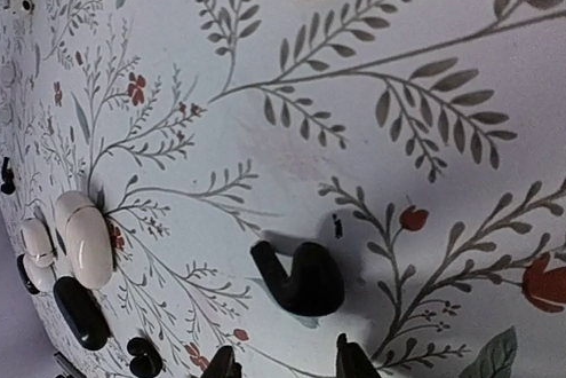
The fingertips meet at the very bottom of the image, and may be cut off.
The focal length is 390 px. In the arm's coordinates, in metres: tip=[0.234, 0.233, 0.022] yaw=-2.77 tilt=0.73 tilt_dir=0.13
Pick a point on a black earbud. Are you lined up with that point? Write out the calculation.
Black earbud: at (312, 293)
Spot straight below the gripper: (322, 331)
Gap right in the image ≈ 0.002 m
Gap up in the image ≈ 0.020 m
Image right, in the arm's axes = (cos(yaw), sin(yaw)) = (cos(-2.77), sin(-2.77)) = (-0.932, -0.363)
Image up, in the arm's axes = (-sin(yaw), cos(yaw)) = (0.363, -0.932)
Move = gap right * image right + gap up * image up = 0.002 * (-0.932, -0.363) + 0.020 * (0.363, -0.932) = (0.005, -0.019) m
New position = tip + move = (0.234, 0.233) + (0.005, -0.019) = (0.239, 0.214) m
Distance to move = sqrt(0.005^2 + (-0.019)^2) = 0.01965 m
Lined up (within 0.02 m)? 0.01965 < 0.02, so yes
